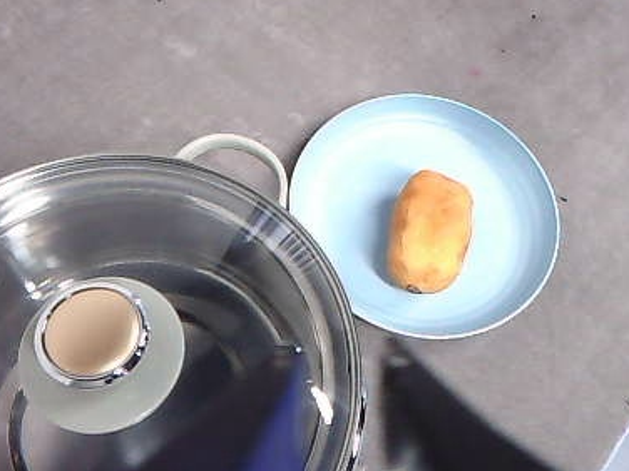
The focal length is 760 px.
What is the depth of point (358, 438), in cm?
36.5
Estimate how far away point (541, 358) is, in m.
0.536
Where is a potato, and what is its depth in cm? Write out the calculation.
Location: (429, 231)
Edge pixels: (418, 292), (442, 175)
Size in the image = sqrt((442 - 418)**2 + (292 - 175)**2) = 119 px
True size ~ 8.5 cm
Distance = focal length * true size / size in the image = 760 * 8.5 / 119 = 54.3 cm
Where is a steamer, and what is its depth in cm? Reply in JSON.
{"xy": [92, 376], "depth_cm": 31.3}
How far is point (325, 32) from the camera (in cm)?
65.2
